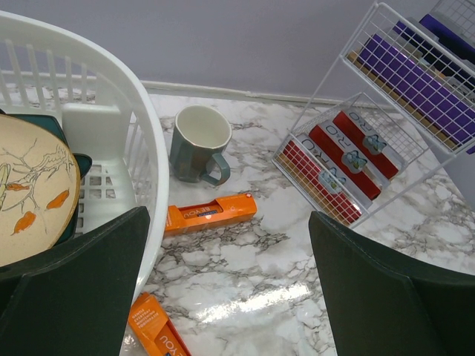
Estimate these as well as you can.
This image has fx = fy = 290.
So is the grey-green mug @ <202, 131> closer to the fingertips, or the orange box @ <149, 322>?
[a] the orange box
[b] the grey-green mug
a
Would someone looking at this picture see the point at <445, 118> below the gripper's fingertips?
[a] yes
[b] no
b
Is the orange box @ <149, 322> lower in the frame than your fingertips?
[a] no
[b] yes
b
